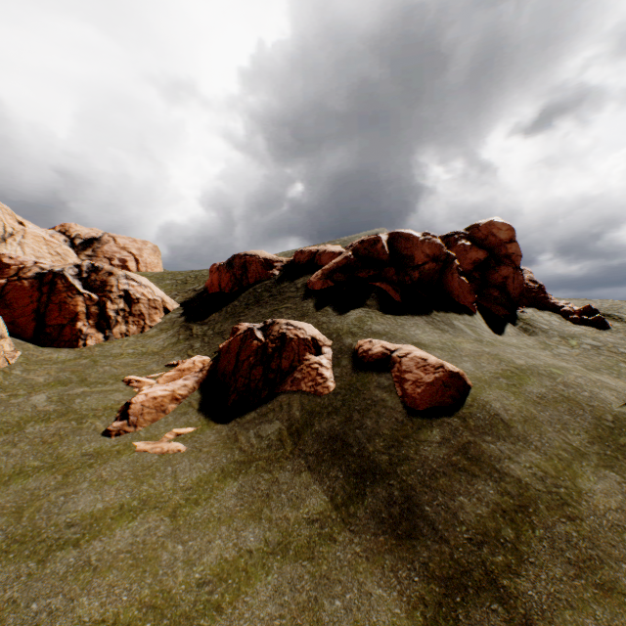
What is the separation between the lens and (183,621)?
6801 millimetres

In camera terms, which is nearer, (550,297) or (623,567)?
(623,567)

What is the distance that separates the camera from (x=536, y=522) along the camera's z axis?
8.01 metres

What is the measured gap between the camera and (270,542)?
8.48 meters

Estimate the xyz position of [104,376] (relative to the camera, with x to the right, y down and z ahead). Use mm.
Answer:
(-11290, 3411, 16922)

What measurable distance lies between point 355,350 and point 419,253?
9895 millimetres

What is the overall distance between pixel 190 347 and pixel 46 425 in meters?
8.38

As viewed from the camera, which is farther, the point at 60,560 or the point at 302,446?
the point at 302,446

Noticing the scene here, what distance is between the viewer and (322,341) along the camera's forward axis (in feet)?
51.7

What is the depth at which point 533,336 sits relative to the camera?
2195cm

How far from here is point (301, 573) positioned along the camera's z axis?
771 cm

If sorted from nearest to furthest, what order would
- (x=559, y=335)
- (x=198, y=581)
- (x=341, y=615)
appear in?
(x=341, y=615) < (x=198, y=581) < (x=559, y=335)

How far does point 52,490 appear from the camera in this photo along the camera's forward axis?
984 cm

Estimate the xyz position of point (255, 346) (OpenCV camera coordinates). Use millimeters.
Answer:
(-2814, 1659, 15391)

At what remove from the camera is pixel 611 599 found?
265 inches

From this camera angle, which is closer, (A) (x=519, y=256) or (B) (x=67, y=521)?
(B) (x=67, y=521)

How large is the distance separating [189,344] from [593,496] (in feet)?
65.9

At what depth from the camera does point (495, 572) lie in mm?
7125

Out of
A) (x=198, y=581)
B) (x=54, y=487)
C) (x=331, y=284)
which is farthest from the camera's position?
(x=331, y=284)

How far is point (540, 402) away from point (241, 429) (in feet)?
38.2

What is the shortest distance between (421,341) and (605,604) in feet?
33.5

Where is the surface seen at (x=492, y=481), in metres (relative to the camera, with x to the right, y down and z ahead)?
(5.13, 4.83, 8.95)

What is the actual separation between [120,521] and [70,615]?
88.8 inches
